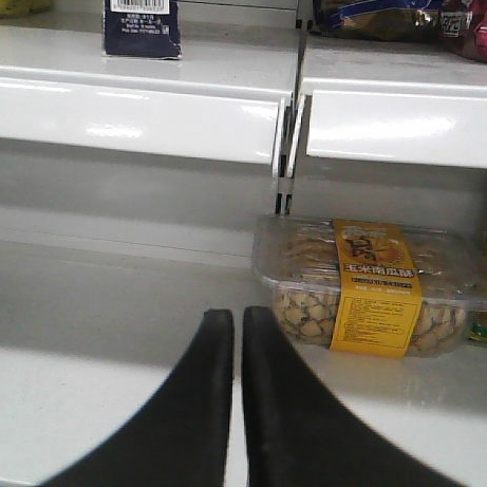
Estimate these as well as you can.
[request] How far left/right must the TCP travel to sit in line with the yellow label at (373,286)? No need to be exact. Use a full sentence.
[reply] The left/right displacement of the yellow label at (373,286) relative to the tool tip is 130 mm to the right.
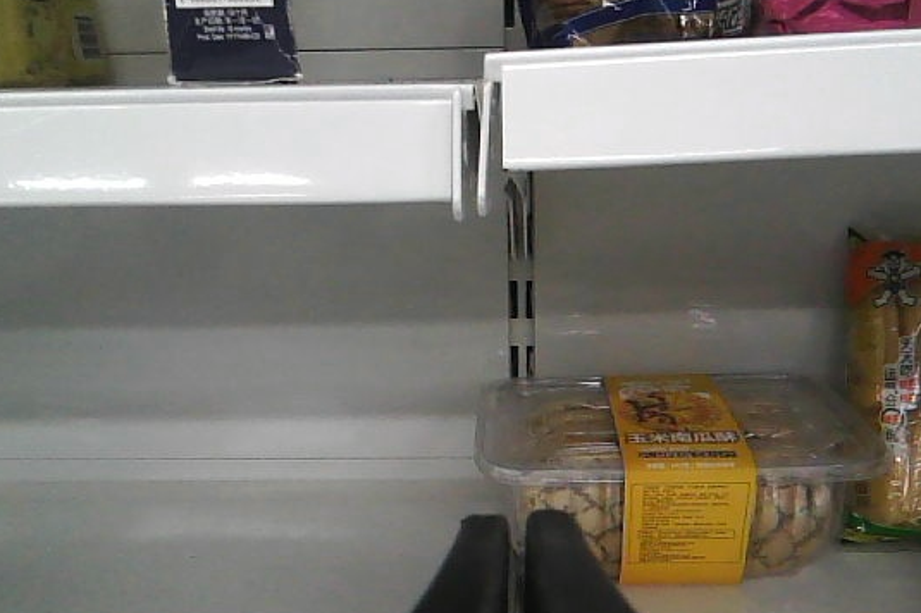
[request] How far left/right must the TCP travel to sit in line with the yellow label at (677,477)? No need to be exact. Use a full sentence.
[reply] The left/right displacement of the yellow label at (677,477) relative to the tool tip is 95 mm to the right.
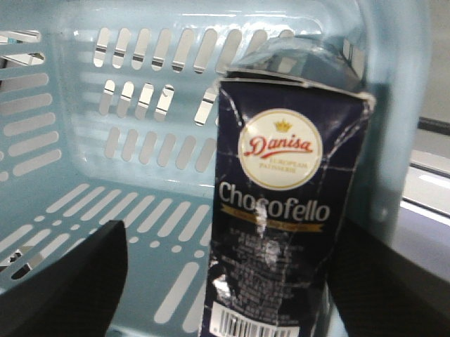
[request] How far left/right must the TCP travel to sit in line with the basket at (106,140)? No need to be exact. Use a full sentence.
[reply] The left/right displacement of the basket at (106,140) relative to the tool tip is 104 mm to the left.
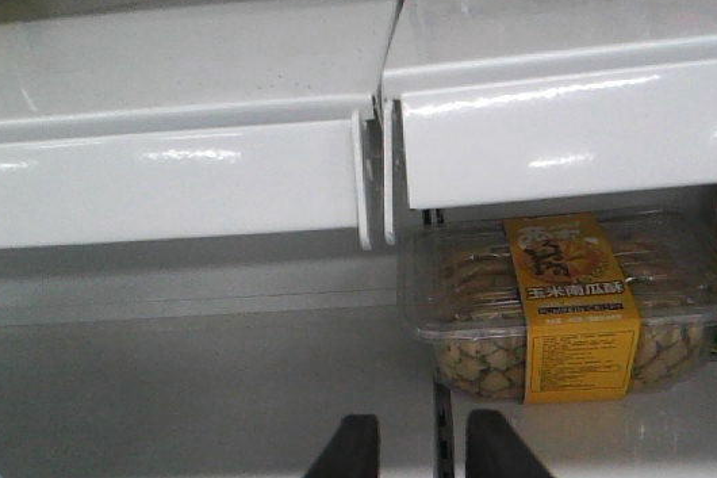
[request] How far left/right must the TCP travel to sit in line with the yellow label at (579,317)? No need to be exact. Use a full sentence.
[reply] The left/right displacement of the yellow label at (579,317) relative to the tool tip is 108 mm to the right.
